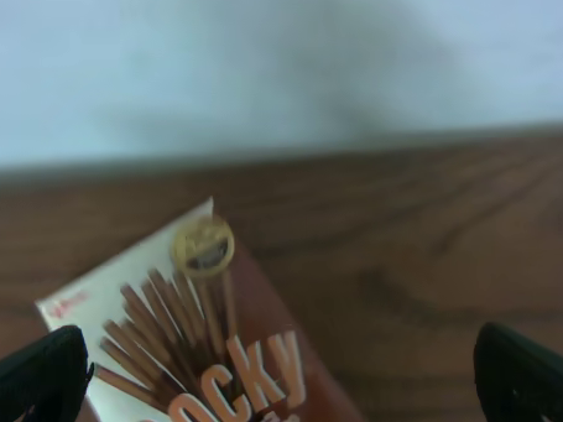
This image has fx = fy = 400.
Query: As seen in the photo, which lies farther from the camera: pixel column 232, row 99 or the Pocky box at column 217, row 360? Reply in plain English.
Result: Looking at pixel column 232, row 99 and the Pocky box at column 217, row 360, the one further back is pixel column 232, row 99.
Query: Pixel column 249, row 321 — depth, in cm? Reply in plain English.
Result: The camera is separated from pixel column 249, row 321 by 14.7 centimeters.
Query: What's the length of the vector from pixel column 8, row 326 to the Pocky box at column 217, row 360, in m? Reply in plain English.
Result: Measured in 3D, the distance from pixel column 8, row 326 to the Pocky box at column 217, row 360 is 0.091 meters.
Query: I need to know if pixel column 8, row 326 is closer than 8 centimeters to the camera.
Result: No
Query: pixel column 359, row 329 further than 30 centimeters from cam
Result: No
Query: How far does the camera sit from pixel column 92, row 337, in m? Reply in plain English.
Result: The z-distance from the camera to pixel column 92, row 337 is 0.139 meters.
